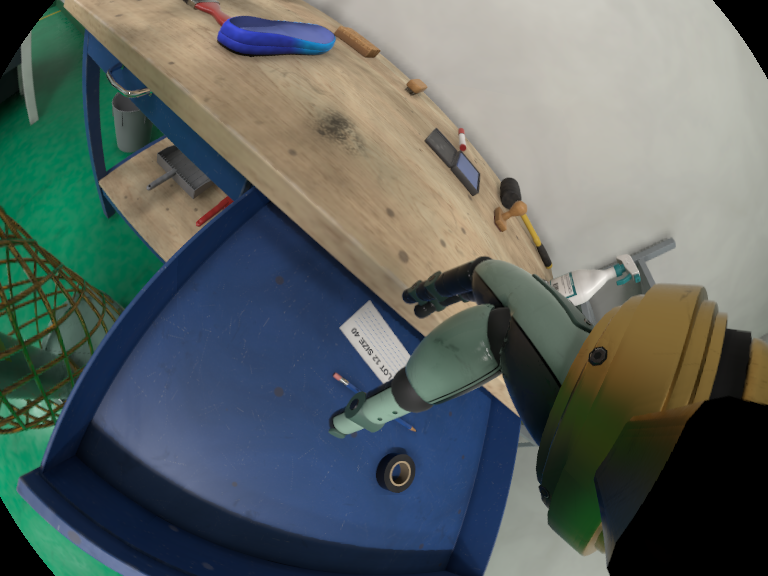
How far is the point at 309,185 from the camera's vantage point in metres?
0.21

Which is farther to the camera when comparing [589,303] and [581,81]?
[589,303]

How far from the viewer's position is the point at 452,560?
305 millimetres

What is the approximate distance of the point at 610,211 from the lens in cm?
62.9

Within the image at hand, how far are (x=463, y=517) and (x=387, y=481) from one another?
26.2cm

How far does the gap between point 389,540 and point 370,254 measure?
16.56 inches

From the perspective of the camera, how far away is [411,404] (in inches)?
3.40

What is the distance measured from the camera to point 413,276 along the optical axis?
0.26 m

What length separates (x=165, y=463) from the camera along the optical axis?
160 mm

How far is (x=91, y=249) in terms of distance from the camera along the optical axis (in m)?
0.56

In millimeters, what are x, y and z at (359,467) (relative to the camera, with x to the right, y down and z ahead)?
(-34, 246, 303)

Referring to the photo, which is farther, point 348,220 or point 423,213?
point 423,213

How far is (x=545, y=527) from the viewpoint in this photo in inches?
39.95

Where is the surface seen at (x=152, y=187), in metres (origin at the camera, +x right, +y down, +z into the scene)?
(-0.743, -0.323, 0.570)

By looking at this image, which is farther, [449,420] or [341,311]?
[449,420]

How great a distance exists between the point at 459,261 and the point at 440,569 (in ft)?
1.91

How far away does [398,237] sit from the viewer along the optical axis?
0.27 m

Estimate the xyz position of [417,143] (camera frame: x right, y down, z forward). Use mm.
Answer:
(57, -248, 403)

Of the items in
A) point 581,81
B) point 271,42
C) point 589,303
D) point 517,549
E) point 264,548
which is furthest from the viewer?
point 517,549

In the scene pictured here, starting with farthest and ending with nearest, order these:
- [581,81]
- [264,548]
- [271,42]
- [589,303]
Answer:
[589,303] → [581,81] → [271,42] → [264,548]

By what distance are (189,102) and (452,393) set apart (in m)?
0.31

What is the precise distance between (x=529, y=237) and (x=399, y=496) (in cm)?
74.2

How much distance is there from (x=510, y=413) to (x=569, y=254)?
0.66 metres
